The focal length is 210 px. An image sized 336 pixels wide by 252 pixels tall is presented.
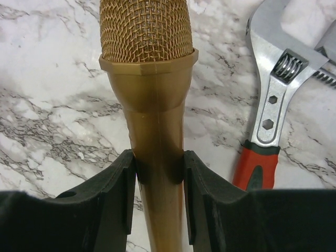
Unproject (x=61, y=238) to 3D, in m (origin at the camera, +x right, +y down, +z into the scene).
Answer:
(-0.026, 0.027, 0.049)

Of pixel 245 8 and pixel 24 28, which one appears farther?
pixel 24 28

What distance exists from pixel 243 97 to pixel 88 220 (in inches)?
6.42

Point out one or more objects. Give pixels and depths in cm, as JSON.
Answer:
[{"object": "red-handled wrench", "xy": [270, 105], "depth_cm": 17.1}]

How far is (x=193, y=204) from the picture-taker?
0.291ft

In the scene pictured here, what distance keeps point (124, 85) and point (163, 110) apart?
0.02 meters

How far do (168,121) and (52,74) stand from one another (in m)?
0.16

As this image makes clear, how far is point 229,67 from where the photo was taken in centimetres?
18.0

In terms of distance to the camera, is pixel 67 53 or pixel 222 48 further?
pixel 67 53

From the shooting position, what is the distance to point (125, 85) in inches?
3.62

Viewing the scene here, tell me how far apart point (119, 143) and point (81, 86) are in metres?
0.07

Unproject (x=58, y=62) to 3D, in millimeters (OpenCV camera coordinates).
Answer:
(-110, -64, 202)

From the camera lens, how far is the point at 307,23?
165mm

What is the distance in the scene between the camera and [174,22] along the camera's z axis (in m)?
0.09

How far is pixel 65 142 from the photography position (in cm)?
21.5

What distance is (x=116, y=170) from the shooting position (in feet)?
0.33

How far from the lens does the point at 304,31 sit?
0.17 metres

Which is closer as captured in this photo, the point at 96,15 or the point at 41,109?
the point at 96,15
